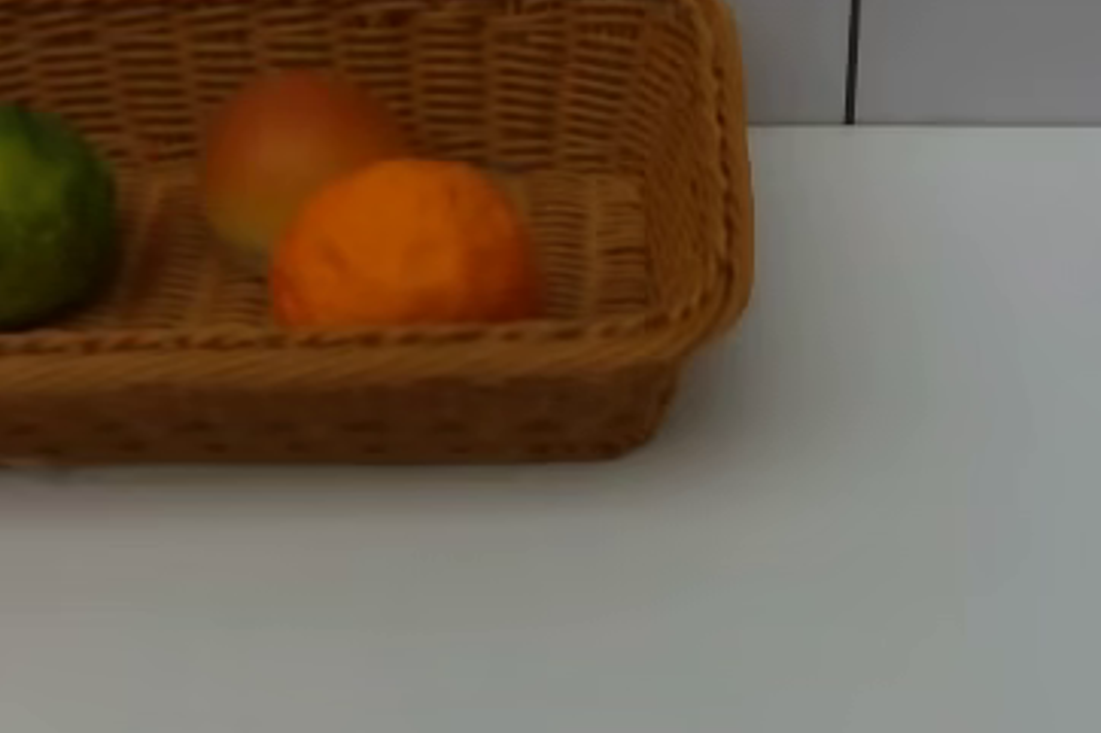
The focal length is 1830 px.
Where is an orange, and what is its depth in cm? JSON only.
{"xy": [409, 241], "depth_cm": 49.6}
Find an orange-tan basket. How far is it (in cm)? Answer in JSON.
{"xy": [591, 83], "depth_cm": 61.1}
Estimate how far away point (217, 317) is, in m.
0.562
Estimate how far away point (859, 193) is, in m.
0.635
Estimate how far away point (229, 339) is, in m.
0.484
